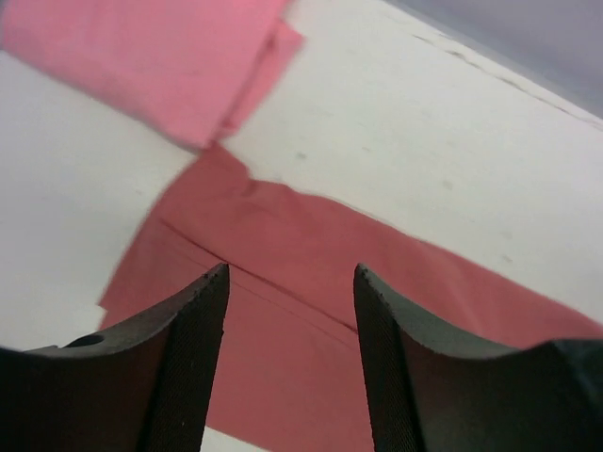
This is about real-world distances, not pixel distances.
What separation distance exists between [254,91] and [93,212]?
0.198 metres

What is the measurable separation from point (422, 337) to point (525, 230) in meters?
0.405

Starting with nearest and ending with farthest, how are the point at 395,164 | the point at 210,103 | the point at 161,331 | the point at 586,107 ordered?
1. the point at 161,331
2. the point at 210,103
3. the point at 395,164
4. the point at 586,107

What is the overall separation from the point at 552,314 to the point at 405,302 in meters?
0.393

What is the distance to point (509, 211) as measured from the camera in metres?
0.412

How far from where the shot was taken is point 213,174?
0.351 metres

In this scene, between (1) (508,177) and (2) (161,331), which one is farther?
(1) (508,177)

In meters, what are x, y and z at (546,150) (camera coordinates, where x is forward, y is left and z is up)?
(0.424, -0.279, 0.092)

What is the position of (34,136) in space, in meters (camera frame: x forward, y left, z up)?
(0.350, 0.264, 0.090)

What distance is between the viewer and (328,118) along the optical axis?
391mm

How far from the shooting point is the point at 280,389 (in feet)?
1.193

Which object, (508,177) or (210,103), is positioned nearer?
(210,103)

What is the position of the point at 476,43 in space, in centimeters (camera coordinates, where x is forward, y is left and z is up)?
(42.3, -19.6, 21.6)

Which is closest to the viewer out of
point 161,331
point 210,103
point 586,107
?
point 161,331

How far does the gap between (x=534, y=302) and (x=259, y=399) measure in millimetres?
313

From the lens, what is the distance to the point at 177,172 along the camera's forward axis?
366mm

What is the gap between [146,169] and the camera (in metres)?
0.362

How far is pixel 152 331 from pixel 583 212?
0.499 m

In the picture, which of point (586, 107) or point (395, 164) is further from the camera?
point (586, 107)

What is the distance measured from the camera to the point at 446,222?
40.0cm

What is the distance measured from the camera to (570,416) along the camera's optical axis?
0.035 metres

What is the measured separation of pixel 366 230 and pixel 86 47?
32.5 cm

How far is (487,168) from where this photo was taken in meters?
0.412
